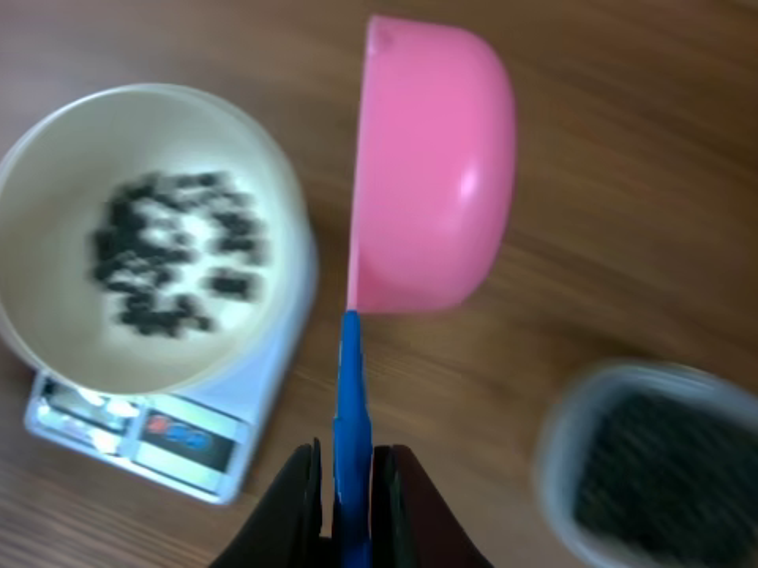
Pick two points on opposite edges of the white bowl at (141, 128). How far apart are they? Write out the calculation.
True span: about 16.6 cm
Edge pixels: (141, 85), (141, 393)
Apparent span = 393 - 85 = 308 px
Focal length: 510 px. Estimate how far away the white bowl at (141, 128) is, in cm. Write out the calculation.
Depth = focal length * true span / apparent span = 510 * 16.6 / 308 = 27.5 cm
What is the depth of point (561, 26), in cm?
38.5
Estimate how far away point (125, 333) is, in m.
0.317
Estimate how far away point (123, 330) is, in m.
0.317
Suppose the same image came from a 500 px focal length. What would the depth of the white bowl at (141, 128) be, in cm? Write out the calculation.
Depth = focal length * true span / apparent span = 500 * 16.6 / 308 = 26.9 cm
